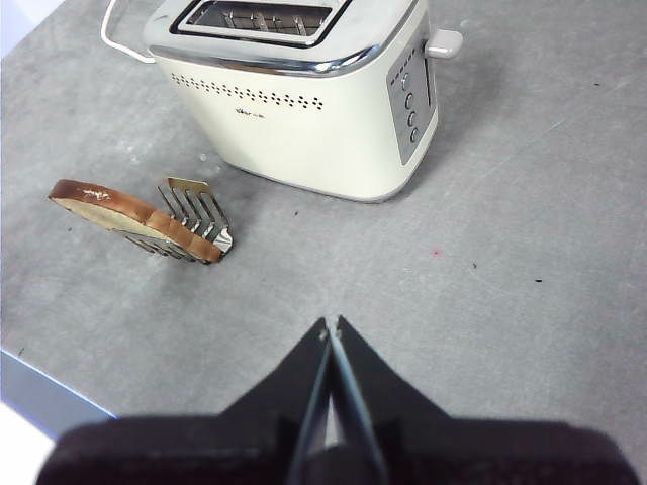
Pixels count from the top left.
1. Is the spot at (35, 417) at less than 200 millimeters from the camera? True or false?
False
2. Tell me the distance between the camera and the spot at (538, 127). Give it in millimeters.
Approximately 474 millimeters
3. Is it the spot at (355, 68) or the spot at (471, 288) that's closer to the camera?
The spot at (355, 68)
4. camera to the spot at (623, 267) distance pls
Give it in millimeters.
Approximately 378 millimeters
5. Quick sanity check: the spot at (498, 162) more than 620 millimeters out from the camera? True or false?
False
